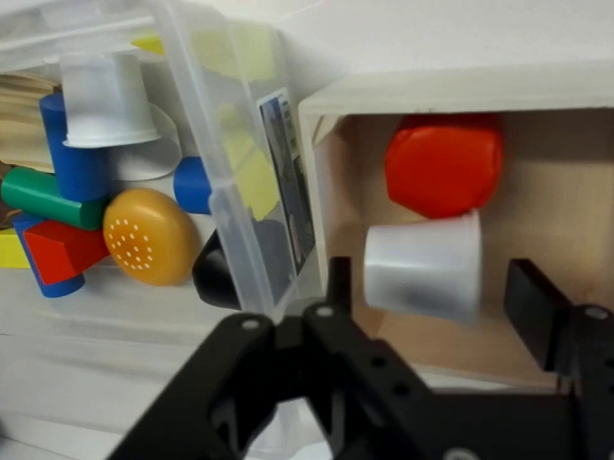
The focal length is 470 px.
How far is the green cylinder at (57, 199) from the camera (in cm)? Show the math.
Real size ≈ 6.7 cm
Opposite edges: (2, 181), (102, 214)
Apparent size = √((102 - 2)² + (214 - 181)²) = 105 px
Depth = focal length × real size / apparent size = 470 × 6.7 / 105 = 30.0 cm
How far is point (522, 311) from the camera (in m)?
0.153
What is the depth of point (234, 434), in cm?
10.0
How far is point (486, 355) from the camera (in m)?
0.238
